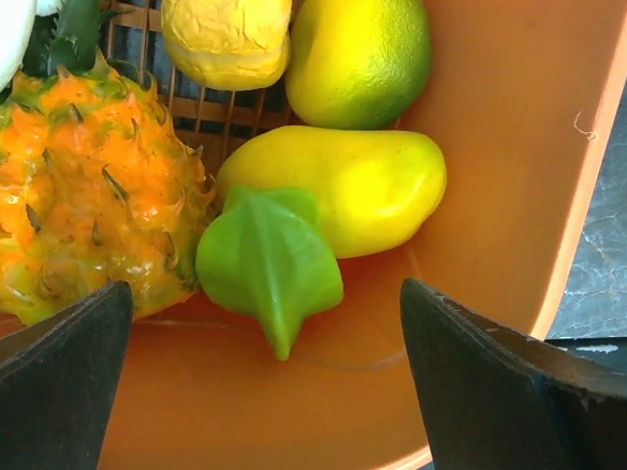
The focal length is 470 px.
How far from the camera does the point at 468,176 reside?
0.629 ft

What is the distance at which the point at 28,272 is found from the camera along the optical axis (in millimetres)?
156

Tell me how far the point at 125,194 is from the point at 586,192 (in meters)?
0.150

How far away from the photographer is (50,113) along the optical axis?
153 millimetres

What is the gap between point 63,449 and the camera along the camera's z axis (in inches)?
3.72

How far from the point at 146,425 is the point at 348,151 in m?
0.126

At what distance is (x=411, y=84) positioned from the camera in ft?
0.674

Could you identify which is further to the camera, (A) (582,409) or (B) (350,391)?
(B) (350,391)

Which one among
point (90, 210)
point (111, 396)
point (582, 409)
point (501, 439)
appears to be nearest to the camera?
point (582, 409)

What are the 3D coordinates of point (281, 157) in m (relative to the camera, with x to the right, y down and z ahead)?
(-0.014, -0.034, 0.201)

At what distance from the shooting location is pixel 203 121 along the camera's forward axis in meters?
0.246

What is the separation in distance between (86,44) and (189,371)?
13.5 cm

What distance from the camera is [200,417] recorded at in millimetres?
163

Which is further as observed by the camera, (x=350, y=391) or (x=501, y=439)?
(x=350, y=391)

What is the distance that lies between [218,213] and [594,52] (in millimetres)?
146

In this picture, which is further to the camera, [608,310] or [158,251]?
[608,310]

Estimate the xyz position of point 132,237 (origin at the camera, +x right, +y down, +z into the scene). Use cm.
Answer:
(-6.4, 0.1, 15.8)

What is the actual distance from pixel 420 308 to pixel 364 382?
68mm

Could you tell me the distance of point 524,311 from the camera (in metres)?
0.163

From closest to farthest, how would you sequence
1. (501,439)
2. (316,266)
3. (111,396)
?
(501,439)
(111,396)
(316,266)

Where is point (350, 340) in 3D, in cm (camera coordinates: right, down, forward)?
(1.6, 4.7, 20.8)

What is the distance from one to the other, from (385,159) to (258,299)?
2.88 inches

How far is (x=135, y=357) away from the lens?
0.620 ft
